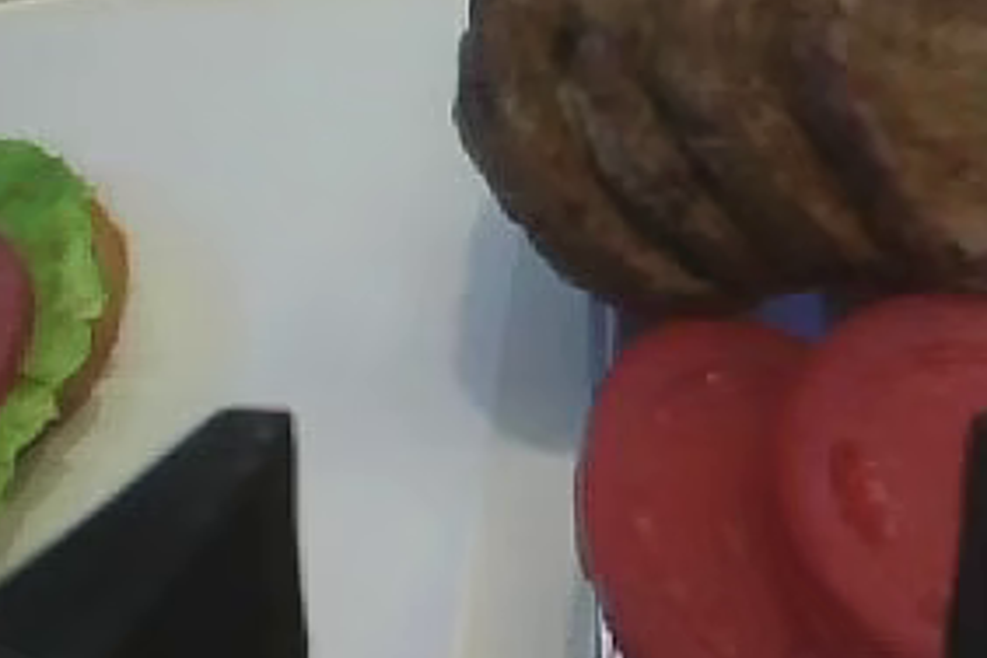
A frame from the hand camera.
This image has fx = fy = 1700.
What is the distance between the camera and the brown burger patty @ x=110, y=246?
about 442 mm
